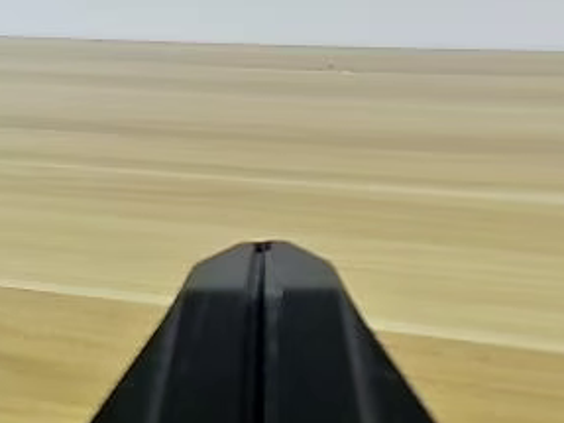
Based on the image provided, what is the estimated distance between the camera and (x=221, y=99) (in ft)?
1.350

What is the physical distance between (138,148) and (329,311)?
27.0 cm

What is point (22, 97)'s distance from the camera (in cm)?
40.7

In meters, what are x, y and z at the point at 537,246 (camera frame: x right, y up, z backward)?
(0.098, -0.013, -0.235)

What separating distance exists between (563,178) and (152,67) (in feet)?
1.073

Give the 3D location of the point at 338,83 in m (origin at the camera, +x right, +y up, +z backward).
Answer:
(0.043, 0.097, -0.446)

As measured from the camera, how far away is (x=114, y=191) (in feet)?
0.897

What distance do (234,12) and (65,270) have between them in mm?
396

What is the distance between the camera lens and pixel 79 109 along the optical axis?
38.8cm

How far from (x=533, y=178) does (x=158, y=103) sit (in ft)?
0.785

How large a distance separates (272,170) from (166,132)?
84mm

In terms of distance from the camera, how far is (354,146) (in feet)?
1.088

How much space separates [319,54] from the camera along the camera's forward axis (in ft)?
1.738

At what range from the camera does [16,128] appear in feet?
1.139

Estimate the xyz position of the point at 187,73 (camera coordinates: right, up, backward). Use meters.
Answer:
(-0.076, 0.111, -0.469)

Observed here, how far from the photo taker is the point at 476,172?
0.996ft

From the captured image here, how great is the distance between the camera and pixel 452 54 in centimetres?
52.0
